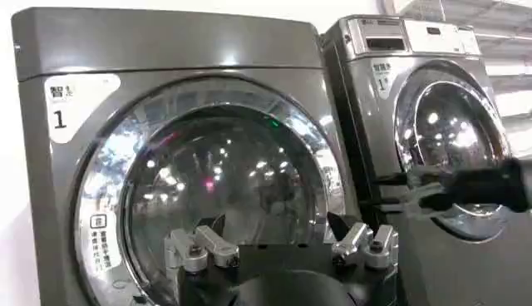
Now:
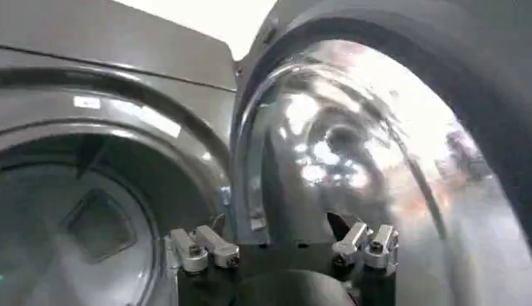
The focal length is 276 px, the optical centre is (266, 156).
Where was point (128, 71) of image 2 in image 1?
[229, 68]
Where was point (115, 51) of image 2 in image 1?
[220, 54]
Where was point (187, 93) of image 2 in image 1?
[275, 78]
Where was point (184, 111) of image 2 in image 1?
[273, 94]
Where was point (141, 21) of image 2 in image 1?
[235, 23]
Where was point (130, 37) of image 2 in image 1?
[229, 40]
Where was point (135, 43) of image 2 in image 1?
[233, 44]
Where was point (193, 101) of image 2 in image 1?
[280, 84]
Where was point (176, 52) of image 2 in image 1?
[264, 43]
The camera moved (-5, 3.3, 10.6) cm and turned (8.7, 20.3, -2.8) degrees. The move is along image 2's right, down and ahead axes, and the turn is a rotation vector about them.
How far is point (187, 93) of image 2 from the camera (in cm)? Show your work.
In image 1: (275, 78)
Lens distortion: small
With the camera's turn undone = (275, 78) rotated by (-8.7, -20.3, 2.8) degrees = (178, 117)
Disparity in y = 117 - 93 = 24 px
Pixels from centre = 117 - 156 = -39 px
Depth = (focal length * move down - pixels from centre * move ahead) / disparity = (276 * 3.3 - (-39) * 10.6) / 24 = (910.8 - (-413.4)) / 24 = 1324.2 / 24 = 55.2 cm
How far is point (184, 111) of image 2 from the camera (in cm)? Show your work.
In image 1: (273, 94)
Lens distortion: small
With the camera's turn undone = (273, 94) rotated by (-8.7, -20.3, 2.8) degrees = (175, 133)
Disparity in y = 133 - 111 = 22 px
Pixels from centre = 133 - 156 = -23 px
Depth = (focal length * move down - pixels from centre * move ahead) / disparity = (276 * 3.3 - (-23) * 10.6) / 22 = (910.8 - (-243.8)) / 22 = 1154.6 / 22 = 52.5 cm
